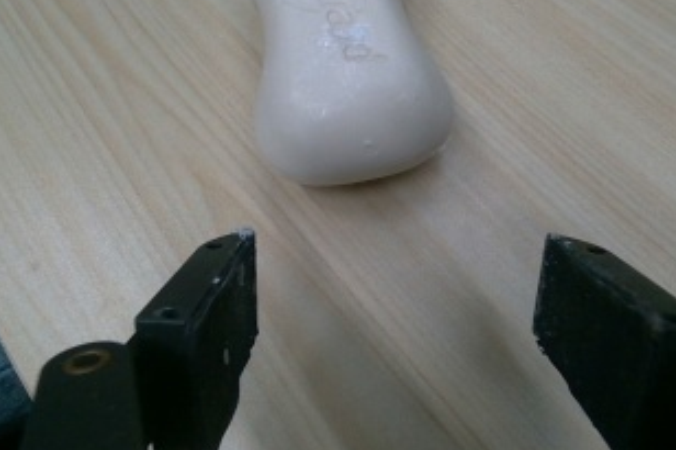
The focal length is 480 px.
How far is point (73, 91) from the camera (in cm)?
15.2
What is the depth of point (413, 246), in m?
0.13
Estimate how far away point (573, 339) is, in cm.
8.3
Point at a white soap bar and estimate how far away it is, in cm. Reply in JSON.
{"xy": [352, 113], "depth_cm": 11.1}
